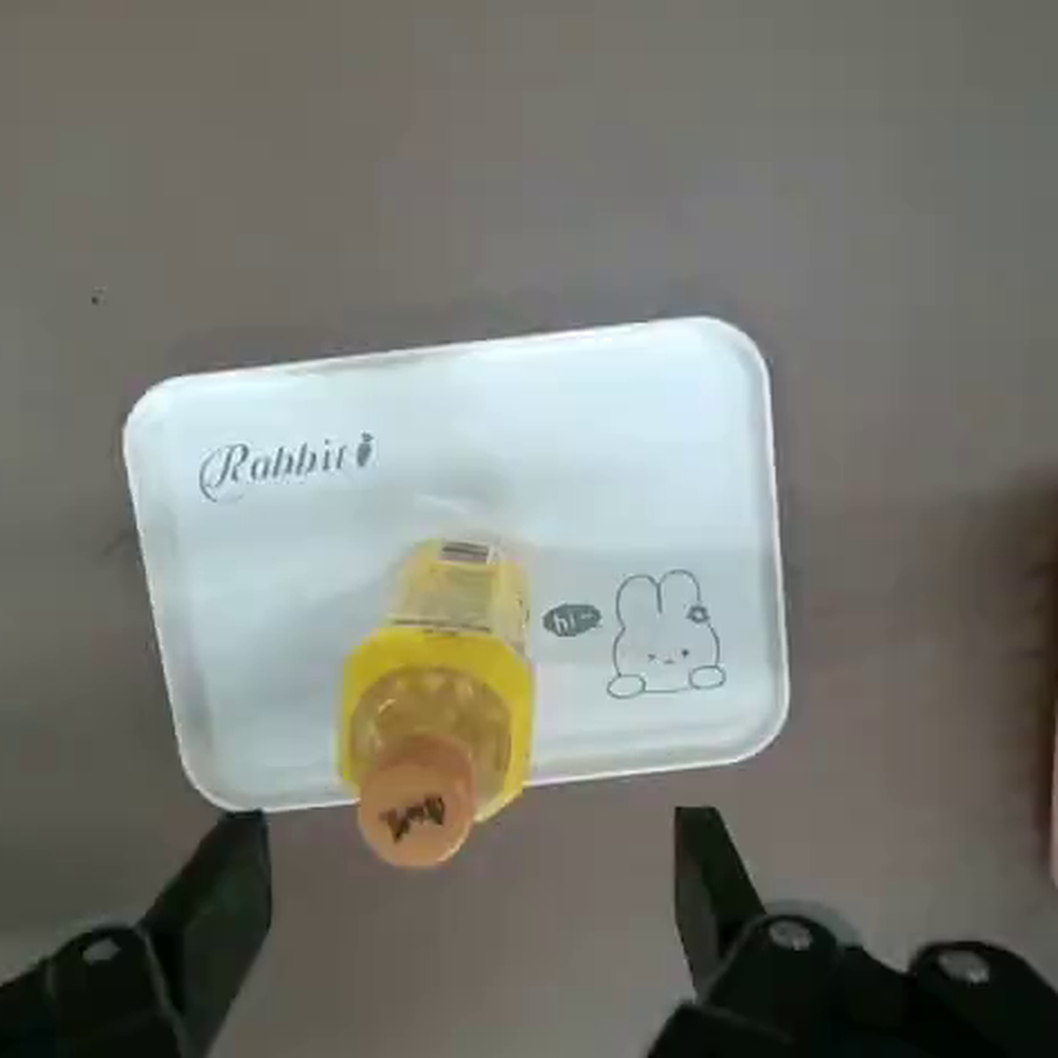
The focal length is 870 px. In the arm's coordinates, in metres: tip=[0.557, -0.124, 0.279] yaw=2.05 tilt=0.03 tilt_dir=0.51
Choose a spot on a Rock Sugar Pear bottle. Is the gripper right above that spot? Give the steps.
Rock Sugar Pear bottle: pixel (440, 704)
Going straight down, the gripper lands at: (500, 634)
Error right in the picture ≈ -0.016 m
Error up in the picture ≈ -0.010 m
Picture right, in the arm's axes = (cos(yaw), sin(yaw)) = (cos(2.05), sin(2.05)) = (-0.461, 0.887)
Picture up, in the arm's axes = (-sin(yaw), cos(yaw)) = (-0.887, -0.461)
Move = error right × picture right + error up × picture up = -0.016 × (-0.461, 0.887) + (-0.010) × (-0.887, -0.461) = (0.016, -0.010) m
Goal = tip + move = (0.557, -0.124) + (0.016, -0.010) = (0.573, -0.134) m
Distance to move = √(0.016² + (-0.010)²) = 0.019 m
Lined up (within 0.02 m)? 0.019 < 0.02, so yes
